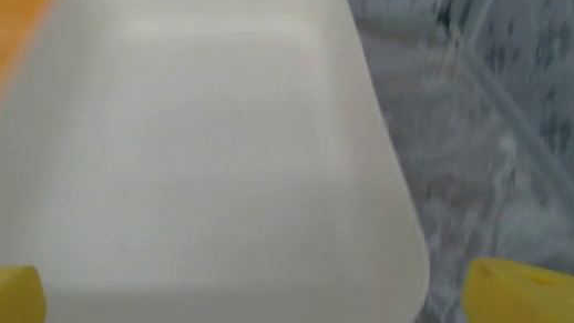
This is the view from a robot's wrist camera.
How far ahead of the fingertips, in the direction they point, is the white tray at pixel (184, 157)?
Roughly 9.1 in ahead of the tips.

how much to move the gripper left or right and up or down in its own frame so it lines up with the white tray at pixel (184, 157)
It's 2.0 in left and 4.0 in down.

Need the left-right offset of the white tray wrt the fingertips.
It's 2.0 in left.

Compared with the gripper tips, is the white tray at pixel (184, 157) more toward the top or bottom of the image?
The white tray at pixel (184, 157) is nearer the top of the image than the gripper tips.

